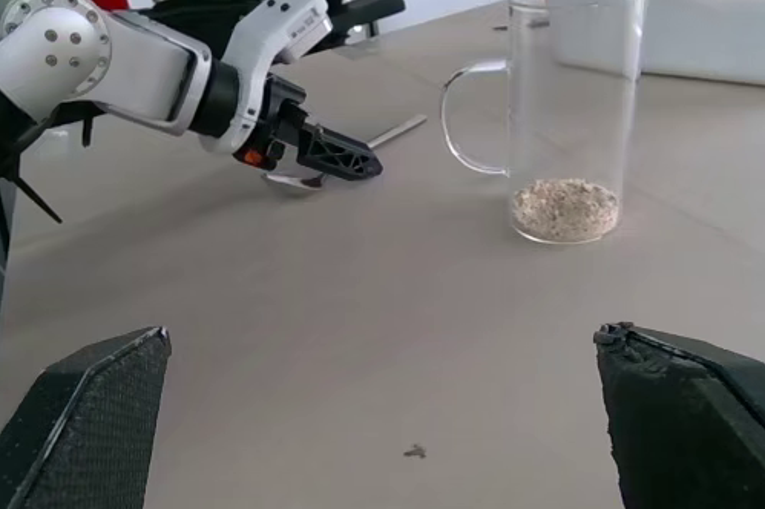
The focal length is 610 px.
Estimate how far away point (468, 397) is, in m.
0.22
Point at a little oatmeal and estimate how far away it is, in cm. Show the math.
Position in the image: (564, 207)
Edges: (511, 210), (618, 210)
Apparent size = 618 - 511 = 107 px
True size ≈ 5.2 cm
Distance from the camera = focal length * true size / apparent size = 610 * 5.2 / 107 = 29.6 cm
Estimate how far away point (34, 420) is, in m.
0.07
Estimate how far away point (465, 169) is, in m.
0.39
